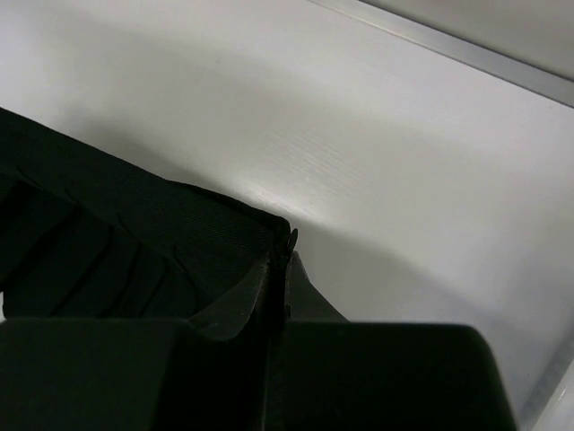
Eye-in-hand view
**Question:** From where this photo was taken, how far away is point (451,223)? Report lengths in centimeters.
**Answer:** Maybe 33 centimeters.

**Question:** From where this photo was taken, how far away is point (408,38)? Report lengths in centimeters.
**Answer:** Around 36 centimeters.

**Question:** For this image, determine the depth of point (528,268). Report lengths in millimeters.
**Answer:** About 308 millimeters from the camera.

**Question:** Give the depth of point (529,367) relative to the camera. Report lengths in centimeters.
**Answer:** It's roughly 30 centimeters from the lens.

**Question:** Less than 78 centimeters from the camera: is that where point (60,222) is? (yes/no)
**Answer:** Yes.

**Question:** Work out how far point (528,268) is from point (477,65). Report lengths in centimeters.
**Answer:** I'd say 20 centimeters.

